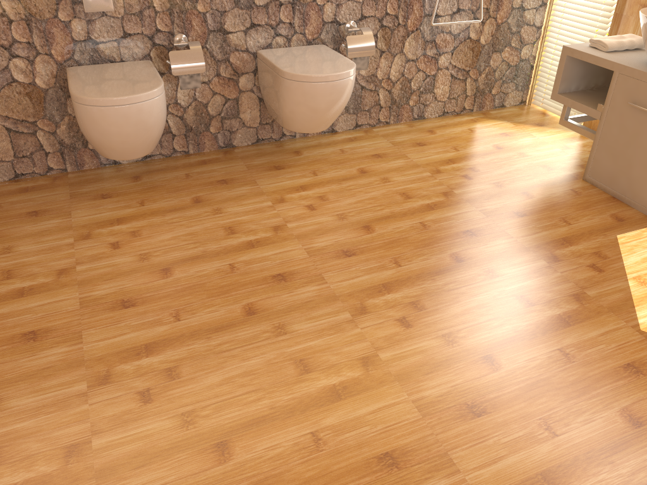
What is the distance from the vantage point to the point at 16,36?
2362mm

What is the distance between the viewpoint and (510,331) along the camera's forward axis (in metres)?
1.82

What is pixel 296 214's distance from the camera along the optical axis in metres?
2.44

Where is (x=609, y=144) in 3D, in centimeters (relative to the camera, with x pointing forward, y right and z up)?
(258, 132, 45)

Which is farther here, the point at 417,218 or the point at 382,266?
the point at 417,218

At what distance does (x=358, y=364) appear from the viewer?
1688 millimetres

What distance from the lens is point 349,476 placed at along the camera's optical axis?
54.0 inches

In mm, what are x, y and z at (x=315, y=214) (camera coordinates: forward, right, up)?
(2444, -34, 123)

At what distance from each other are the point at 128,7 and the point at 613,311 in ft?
7.59

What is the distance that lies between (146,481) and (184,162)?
183 cm

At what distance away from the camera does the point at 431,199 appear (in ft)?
8.43

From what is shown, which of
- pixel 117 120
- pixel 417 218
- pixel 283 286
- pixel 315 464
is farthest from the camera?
pixel 417 218

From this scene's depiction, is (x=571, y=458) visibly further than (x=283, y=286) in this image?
No

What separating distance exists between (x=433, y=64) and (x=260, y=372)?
2.27 m

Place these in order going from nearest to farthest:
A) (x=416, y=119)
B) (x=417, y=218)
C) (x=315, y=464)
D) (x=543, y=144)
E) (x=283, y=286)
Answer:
(x=315, y=464)
(x=283, y=286)
(x=417, y=218)
(x=543, y=144)
(x=416, y=119)

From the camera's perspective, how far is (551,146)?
122 inches

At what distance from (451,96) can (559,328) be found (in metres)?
1.95

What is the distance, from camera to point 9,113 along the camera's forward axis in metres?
2.50

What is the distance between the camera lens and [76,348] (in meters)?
1.73

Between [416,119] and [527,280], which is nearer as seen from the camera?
[527,280]

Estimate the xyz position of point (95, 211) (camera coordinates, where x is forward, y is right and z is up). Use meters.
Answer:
(2.44, -1.00, 0.14)

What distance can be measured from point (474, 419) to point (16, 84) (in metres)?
2.31

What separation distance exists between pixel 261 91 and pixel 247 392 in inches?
69.4
